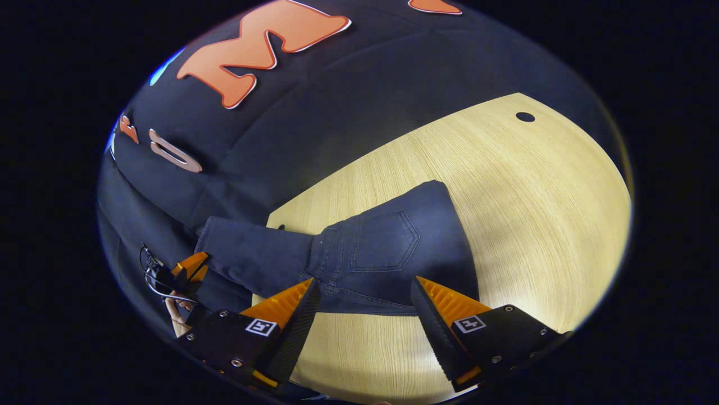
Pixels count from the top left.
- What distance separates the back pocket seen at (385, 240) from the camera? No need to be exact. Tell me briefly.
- 28 cm.
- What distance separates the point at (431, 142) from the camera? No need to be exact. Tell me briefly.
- 41 cm.
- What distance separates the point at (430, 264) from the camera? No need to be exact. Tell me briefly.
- 22 cm.
